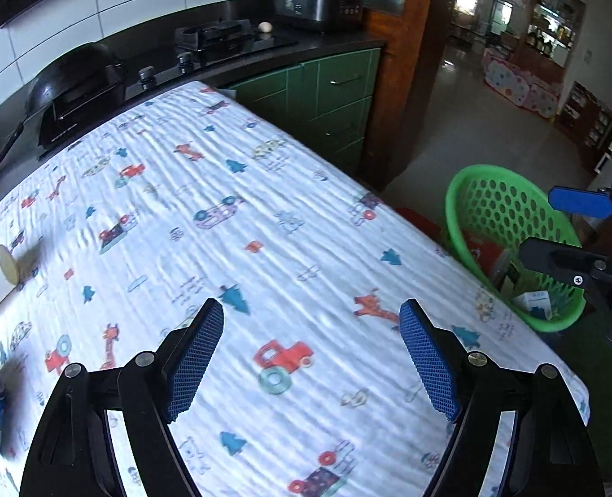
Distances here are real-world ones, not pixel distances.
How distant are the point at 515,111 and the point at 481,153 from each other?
5.377 feet

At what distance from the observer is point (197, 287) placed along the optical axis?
0.697ft

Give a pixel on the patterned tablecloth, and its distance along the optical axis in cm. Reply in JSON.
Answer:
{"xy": [265, 210], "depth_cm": 26.0}

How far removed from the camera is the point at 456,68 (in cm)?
286.8

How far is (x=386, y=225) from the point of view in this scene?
0.833 feet

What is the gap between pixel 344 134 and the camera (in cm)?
101.7

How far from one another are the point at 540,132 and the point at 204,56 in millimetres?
3424

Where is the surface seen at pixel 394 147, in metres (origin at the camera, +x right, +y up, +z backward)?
(0.393, 0.446, -1.133)

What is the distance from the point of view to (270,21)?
0.798m

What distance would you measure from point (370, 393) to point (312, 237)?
0.139 metres

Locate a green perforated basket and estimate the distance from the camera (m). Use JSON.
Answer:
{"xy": [480, 196], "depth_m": 0.379}

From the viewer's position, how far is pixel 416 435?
0.500ft

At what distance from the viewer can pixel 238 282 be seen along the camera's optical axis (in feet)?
0.711

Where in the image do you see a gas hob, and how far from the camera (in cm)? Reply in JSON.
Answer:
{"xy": [229, 37], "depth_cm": 62.9}

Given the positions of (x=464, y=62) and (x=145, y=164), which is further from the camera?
(x=464, y=62)

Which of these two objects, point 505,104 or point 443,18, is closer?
point 443,18

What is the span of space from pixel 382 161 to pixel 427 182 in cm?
39.6

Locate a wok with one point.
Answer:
[72, 75]

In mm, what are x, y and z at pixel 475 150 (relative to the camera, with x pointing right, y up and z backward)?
(1255, 708, -1679)

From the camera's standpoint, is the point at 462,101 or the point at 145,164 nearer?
the point at 145,164

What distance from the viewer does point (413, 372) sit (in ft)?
0.590

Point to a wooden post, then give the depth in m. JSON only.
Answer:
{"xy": [417, 53], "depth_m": 0.743}
